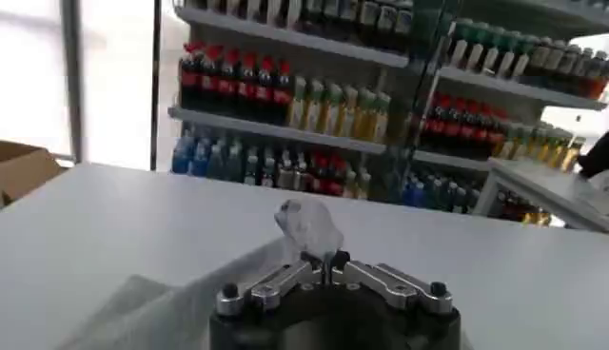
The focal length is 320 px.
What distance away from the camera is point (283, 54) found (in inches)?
58.24

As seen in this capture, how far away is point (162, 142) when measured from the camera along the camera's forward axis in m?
1.397

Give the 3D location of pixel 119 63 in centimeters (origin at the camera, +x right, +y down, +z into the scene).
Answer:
(-101.4, -63.1, 169.8)

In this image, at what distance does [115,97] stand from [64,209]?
166.2cm

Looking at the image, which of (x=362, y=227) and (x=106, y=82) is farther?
(x=106, y=82)

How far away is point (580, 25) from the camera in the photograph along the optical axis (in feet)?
4.670

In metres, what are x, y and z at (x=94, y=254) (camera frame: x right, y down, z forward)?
(-0.215, 0.077, 0.317)

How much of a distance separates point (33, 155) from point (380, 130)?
174.4 centimetres

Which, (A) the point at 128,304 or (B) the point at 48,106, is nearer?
(A) the point at 128,304

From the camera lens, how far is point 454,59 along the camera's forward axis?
1.301 m

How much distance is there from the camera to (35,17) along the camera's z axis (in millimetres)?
1591

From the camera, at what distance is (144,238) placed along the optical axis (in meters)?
0.356

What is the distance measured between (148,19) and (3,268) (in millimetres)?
1731

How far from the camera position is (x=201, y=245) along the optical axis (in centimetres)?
36.4

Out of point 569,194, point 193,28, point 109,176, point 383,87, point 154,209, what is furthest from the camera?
point 383,87

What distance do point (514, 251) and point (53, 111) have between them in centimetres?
221.7

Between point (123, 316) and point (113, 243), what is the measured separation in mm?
109

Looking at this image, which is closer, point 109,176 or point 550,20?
point 109,176

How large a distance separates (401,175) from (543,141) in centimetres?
75.6

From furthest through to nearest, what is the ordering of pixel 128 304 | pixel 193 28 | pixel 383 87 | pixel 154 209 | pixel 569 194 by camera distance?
pixel 383 87, pixel 193 28, pixel 569 194, pixel 154 209, pixel 128 304

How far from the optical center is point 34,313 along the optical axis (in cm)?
24.6

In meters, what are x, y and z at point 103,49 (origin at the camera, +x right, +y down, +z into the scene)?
(-1.082, -0.691, 1.665)

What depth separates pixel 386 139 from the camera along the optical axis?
1.348 meters
